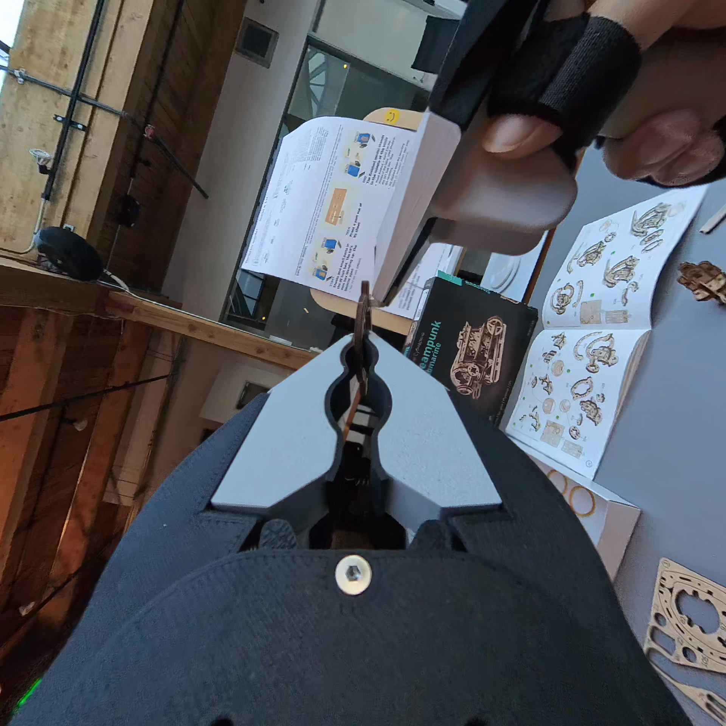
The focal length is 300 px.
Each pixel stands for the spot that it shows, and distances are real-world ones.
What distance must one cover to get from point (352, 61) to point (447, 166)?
5.381 m

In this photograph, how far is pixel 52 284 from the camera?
207.6 cm

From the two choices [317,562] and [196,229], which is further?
[196,229]

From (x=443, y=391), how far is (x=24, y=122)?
13.271ft

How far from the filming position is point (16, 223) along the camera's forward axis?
246.3 centimetres

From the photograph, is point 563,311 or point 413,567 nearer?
point 413,567

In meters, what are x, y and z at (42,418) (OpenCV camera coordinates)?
(-2.836, 0.486, 2.693)

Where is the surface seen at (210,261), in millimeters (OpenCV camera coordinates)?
(-1928, -1282, 3859)

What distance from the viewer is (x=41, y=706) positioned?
0.041 metres

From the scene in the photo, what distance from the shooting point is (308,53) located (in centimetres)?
385.2

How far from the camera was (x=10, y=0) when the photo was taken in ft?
7.864

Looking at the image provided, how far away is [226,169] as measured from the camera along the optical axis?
3.774 metres

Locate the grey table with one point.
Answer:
[667, 393]

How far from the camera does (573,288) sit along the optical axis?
377 mm

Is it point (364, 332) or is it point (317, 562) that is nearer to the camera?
point (317, 562)

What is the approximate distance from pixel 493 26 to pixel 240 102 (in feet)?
16.415

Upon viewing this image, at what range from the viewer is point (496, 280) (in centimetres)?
57.6

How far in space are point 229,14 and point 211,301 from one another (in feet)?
10.976
